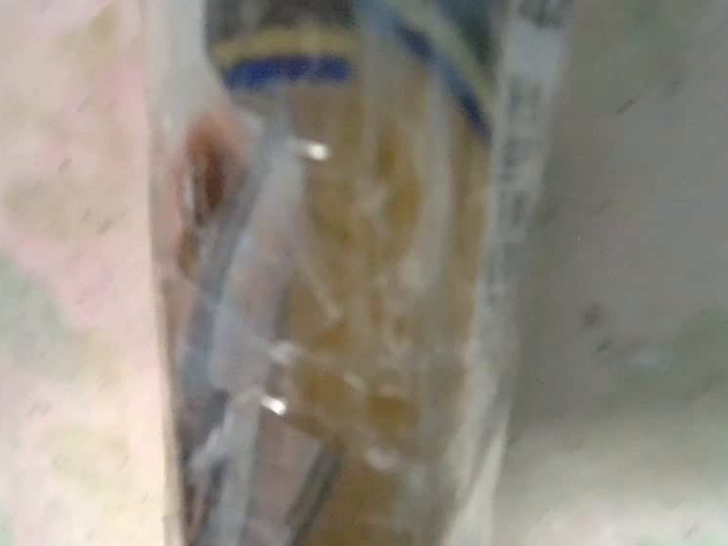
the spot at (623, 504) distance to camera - 0.130 meters
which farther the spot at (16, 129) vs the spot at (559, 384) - The spot at (16, 129)
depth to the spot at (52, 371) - 0.183 meters
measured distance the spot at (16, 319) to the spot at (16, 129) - 0.052 meters
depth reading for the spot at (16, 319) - 0.186 meters
